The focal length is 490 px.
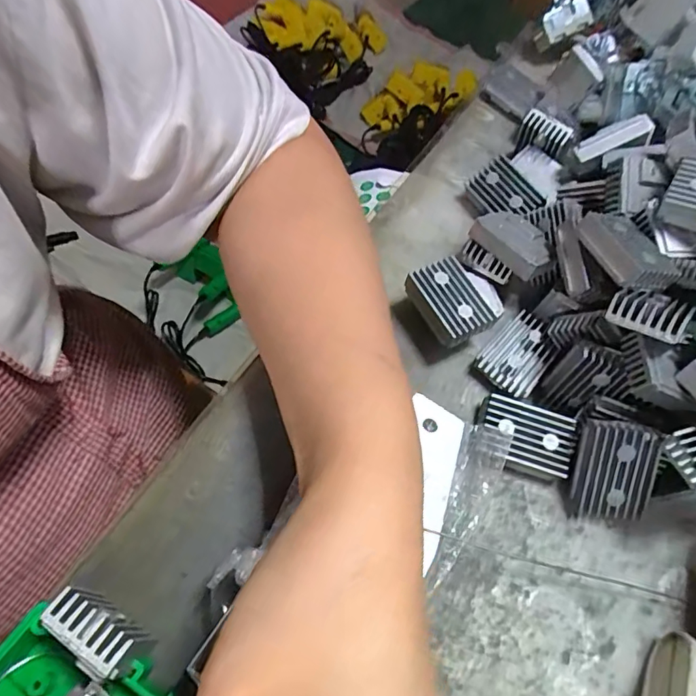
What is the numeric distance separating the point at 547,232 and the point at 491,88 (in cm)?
16.0

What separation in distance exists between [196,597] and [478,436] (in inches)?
5.88

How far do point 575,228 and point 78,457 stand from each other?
1.099ft

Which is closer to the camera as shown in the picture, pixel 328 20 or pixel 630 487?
pixel 630 487

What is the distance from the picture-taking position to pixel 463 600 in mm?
224

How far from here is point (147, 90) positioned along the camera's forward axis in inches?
7.72

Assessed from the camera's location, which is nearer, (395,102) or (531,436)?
(531,436)

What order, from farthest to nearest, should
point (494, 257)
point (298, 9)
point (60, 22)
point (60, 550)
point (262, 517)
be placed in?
point (298, 9)
point (60, 550)
point (494, 257)
point (262, 517)
point (60, 22)

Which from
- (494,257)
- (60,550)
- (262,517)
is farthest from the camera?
(60,550)

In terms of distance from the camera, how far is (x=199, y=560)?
21.8 cm

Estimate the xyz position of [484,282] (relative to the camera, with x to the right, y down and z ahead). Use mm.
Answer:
(80, -38, 289)

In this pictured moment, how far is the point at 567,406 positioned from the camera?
0.868 feet

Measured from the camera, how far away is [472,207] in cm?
33.0

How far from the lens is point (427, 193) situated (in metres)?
0.335

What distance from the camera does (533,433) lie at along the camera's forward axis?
0.248m

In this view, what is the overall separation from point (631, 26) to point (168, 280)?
101.7 centimetres

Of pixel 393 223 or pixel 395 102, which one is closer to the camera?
pixel 393 223

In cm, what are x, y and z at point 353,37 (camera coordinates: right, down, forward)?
(1.5, -91.2, 144.8)

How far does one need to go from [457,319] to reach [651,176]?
13.0cm

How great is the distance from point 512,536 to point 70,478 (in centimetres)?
27.3

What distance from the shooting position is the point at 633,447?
0.228 meters

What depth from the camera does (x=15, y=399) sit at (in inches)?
8.90

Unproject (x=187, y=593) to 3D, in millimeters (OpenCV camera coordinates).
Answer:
(-69, 106, 214)
